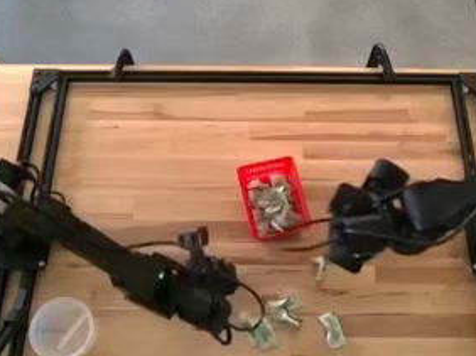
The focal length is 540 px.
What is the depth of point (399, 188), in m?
0.87
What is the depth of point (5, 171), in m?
0.68
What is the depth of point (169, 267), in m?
0.80
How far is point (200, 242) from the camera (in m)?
0.93
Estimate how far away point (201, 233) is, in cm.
93.2
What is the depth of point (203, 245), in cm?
93.1
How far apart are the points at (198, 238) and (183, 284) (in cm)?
12.4
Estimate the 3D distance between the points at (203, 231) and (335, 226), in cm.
26.2
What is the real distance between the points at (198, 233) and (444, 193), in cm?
42.1
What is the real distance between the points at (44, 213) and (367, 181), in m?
0.50
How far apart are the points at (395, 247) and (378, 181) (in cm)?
16.0
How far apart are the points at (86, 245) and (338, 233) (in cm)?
34.4
